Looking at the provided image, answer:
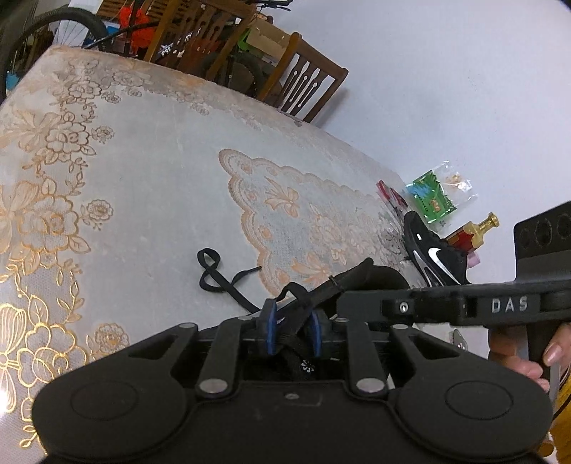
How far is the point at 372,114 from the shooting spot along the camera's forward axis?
3.937ft

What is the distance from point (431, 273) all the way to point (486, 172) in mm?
649

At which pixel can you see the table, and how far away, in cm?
(150, 186), 23.3 cm

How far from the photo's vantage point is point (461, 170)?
3.059 ft

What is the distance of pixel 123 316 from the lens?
0.156m

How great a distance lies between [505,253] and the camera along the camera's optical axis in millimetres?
815

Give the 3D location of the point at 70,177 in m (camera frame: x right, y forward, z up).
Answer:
(-0.200, 0.172, 0.061)

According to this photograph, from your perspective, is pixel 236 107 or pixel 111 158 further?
pixel 236 107

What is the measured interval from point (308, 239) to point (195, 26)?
1048 mm

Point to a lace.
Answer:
(293, 291)

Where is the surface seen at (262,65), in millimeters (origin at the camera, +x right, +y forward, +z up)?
(-182, 1355, 1094)

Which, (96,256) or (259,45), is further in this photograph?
(259,45)

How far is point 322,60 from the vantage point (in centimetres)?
102.8

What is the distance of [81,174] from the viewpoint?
0.599 feet

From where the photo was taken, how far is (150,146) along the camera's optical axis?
0.856 feet

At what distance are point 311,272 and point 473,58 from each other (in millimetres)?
1301

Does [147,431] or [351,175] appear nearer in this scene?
[147,431]

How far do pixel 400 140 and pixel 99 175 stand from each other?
1.229m

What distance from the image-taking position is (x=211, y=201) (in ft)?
0.920
